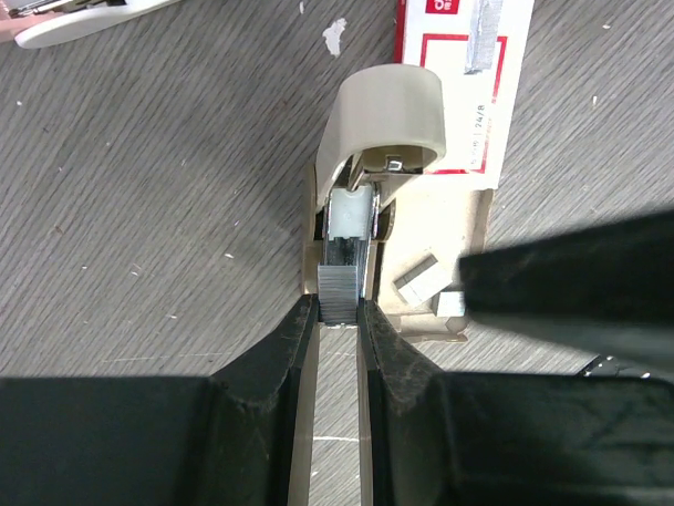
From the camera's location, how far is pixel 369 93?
0.082 m

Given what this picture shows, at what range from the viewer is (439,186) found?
148mm

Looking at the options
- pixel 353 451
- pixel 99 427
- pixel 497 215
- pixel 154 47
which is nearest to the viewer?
pixel 99 427

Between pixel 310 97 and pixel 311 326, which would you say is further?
pixel 310 97

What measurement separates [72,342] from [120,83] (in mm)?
100

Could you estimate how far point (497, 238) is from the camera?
175 mm

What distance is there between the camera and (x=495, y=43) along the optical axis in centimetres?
13.0

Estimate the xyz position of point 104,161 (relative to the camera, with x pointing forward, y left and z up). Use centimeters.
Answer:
(14.1, 7.5, 3.0)

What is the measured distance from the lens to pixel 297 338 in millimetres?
103

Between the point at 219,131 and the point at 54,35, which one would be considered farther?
the point at 219,131

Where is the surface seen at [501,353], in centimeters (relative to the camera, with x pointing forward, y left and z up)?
(20.2, -7.7, -4.7)

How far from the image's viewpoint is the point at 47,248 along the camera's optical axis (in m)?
0.150

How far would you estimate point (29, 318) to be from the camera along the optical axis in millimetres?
161

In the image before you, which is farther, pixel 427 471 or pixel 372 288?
pixel 372 288

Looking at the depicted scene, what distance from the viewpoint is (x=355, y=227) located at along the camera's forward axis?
0.139 m

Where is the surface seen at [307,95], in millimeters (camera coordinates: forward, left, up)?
(141, 10, 51)

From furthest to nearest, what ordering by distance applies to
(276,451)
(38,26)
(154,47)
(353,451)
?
(353,451) > (154,47) > (38,26) > (276,451)

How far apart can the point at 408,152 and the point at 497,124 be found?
71 mm

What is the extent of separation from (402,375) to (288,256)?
3.61 inches

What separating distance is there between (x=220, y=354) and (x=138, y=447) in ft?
0.507

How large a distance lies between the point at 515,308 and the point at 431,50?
110 millimetres

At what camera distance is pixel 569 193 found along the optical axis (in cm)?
17.0

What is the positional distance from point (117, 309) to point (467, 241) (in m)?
0.137
